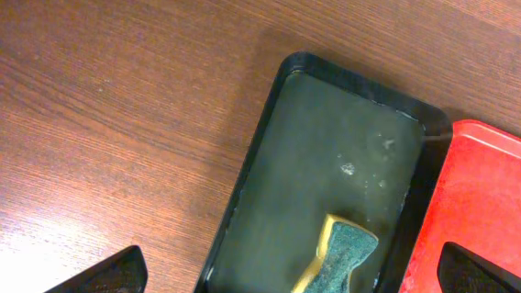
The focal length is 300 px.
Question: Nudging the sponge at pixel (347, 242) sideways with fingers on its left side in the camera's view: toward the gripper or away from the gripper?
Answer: away from the gripper

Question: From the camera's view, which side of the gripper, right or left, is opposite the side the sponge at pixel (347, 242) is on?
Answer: left

